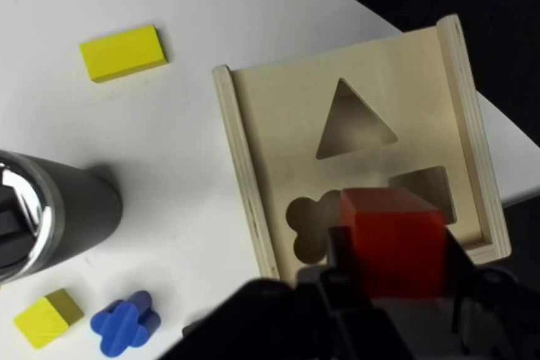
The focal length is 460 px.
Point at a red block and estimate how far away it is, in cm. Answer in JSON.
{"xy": [393, 242], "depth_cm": 14.5}
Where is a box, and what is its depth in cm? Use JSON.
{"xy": [331, 175], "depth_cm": 25.5}
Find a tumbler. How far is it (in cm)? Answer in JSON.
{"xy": [14, 217], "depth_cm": 23.6}
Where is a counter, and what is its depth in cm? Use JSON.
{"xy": [176, 130], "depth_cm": 37.2}
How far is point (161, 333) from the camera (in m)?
0.376
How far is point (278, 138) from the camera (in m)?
0.251
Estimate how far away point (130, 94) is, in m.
0.368
